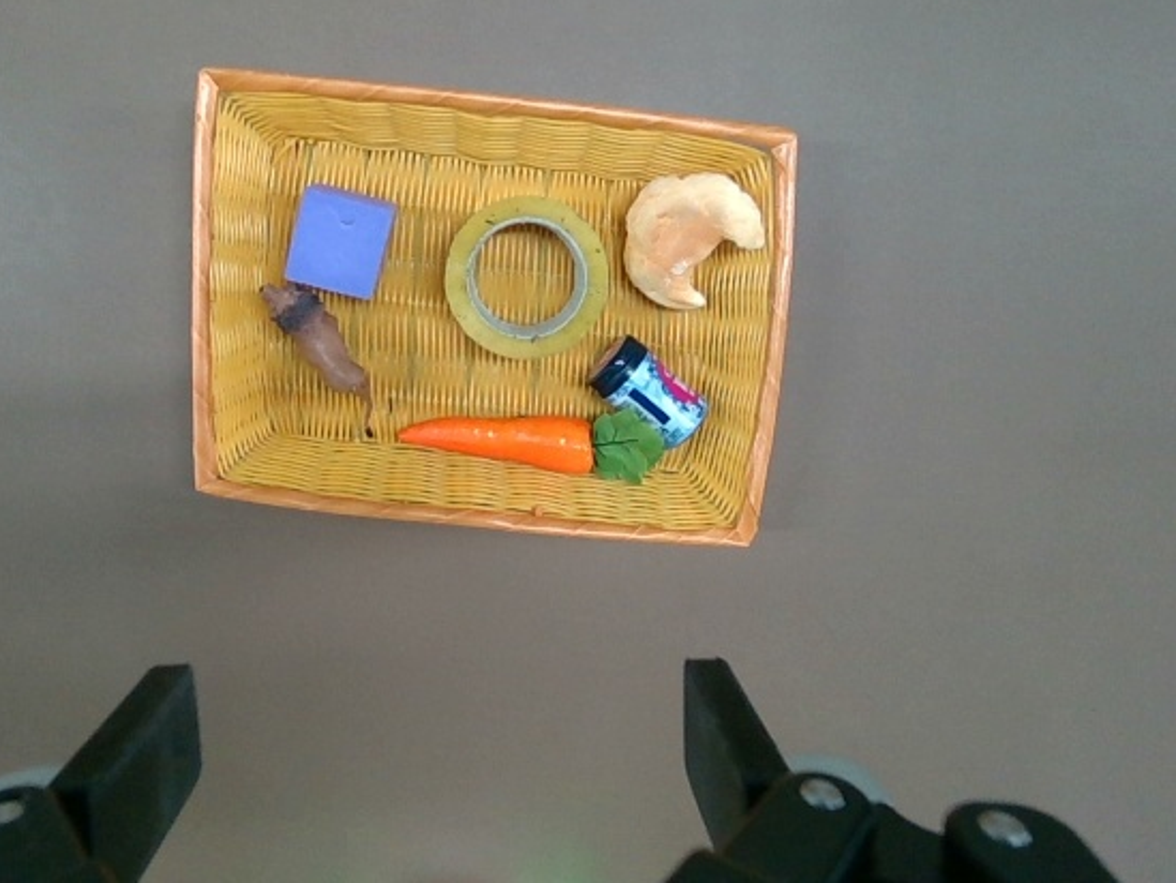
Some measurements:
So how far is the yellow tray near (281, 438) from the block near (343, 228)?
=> roughly 169 millimeters
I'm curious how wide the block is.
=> roughly 61 millimeters
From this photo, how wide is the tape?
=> roughly 111 millimeters
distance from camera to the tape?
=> roughly 586 millimeters
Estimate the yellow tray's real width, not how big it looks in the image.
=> roughly 395 millimeters
